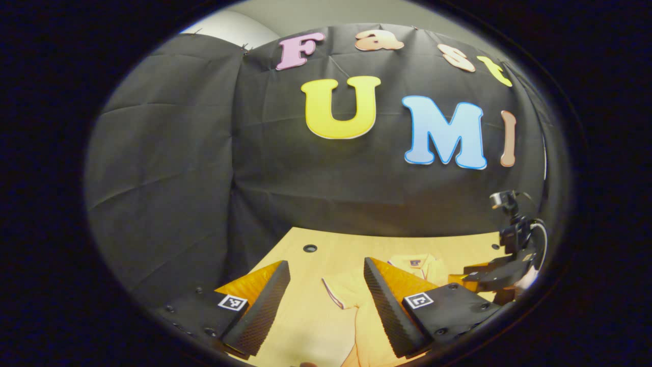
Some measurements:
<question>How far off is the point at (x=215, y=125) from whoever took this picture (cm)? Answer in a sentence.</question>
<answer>From the viewpoint of this photo, the point at (x=215, y=125) is 65.6 centimetres away.</answer>
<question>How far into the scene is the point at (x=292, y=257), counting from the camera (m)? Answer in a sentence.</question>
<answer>The camera sees the point at (x=292, y=257) at a depth of 0.562 metres.</answer>
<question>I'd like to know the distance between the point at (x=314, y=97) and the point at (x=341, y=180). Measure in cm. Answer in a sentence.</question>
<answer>The actual distance between the point at (x=314, y=97) and the point at (x=341, y=180) is close to 43.4 centimetres.</answer>
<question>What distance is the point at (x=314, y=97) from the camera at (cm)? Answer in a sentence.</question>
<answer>The point at (x=314, y=97) appears at a camera distance of 61.0 centimetres.</answer>
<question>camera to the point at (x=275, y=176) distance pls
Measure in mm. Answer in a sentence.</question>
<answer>Along the camera's viewing axis, the point at (x=275, y=176) is 751 millimetres out.</answer>
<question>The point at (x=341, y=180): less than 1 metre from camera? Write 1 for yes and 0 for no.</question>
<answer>1</answer>
